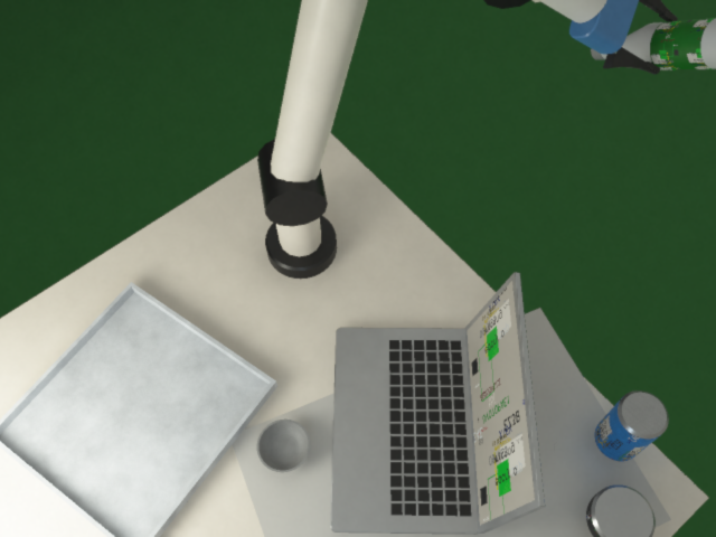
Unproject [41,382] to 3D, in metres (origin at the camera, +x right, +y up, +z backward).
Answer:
(-0.479, -0.172, -1.106)

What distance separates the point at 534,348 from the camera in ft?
3.752

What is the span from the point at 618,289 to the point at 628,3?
147.8 cm

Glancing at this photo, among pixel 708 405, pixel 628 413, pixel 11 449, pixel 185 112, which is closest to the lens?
pixel 628 413

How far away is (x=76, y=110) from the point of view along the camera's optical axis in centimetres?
261.0

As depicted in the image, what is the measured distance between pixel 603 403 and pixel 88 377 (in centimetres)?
78.5

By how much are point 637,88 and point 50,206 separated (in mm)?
2073

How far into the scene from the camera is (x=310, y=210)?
1056 mm

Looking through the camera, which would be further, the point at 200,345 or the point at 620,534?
the point at 200,345

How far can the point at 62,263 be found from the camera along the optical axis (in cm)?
230.1

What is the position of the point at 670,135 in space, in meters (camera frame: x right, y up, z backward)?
(1.075, 0.456, -2.520)

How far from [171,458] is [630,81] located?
7.322 feet

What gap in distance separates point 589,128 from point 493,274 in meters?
0.692

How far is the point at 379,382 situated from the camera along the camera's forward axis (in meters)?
1.107

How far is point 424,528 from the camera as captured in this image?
100.3 cm

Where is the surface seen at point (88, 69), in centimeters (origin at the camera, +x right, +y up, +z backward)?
(-99.8, 73.6, -270.5)

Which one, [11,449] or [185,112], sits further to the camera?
[185,112]

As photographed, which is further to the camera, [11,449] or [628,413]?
[11,449]

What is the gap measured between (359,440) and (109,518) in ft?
1.207

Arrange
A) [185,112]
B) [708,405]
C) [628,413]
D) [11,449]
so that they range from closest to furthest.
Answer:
[628,413] < [11,449] < [708,405] < [185,112]

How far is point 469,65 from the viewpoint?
269.2 centimetres

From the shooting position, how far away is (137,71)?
2699mm

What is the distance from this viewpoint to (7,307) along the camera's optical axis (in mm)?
2228
